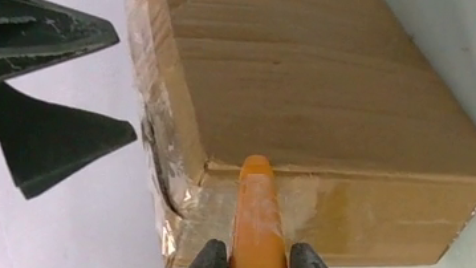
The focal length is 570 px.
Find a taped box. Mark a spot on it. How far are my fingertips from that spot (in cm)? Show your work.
Where the fingertips would meet: pixel (260, 258), depth ≈ 14.9 cm
Taped box: pixel (284, 72), depth ≈ 29.2 cm
Forward = object depth - fingertip depth = 29.2 - 14.9 = 14.3 cm
Right of the fingertips ≈ 1.1 cm
Down from the fingertips ≈ -7.8 cm
Distance = sqrt(forward^2 + right^2 + down^2) = sqrt(14.3^2 + 1.1^2 + (-7.8)^2) = 16.3 cm
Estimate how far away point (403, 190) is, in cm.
27.7
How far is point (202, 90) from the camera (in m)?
0.259
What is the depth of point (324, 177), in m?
0.255
